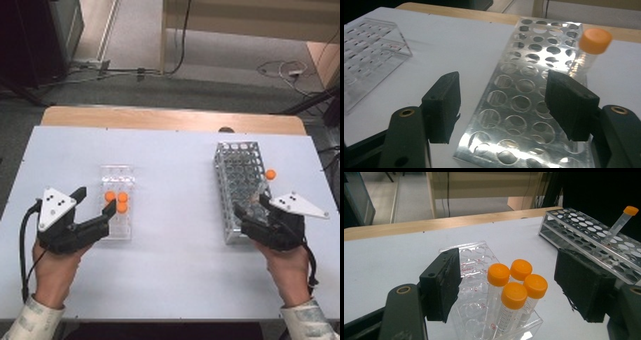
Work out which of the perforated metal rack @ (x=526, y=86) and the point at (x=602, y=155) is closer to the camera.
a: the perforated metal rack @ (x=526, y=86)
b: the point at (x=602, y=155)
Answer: b: the point at (x=602, y=155)
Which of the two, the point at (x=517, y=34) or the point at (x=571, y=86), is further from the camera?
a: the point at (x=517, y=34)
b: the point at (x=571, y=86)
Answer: a: the point at (x=517, y=34)
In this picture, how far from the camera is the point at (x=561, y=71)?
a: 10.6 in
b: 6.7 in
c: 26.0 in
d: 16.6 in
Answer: b: 6.7 in
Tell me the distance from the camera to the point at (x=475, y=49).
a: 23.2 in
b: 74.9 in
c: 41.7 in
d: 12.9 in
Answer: d: 12.9 in
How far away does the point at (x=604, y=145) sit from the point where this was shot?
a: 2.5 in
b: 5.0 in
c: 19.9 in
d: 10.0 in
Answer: a: 2.5 in
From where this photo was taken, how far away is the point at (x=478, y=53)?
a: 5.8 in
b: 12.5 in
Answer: b: 12.5 in
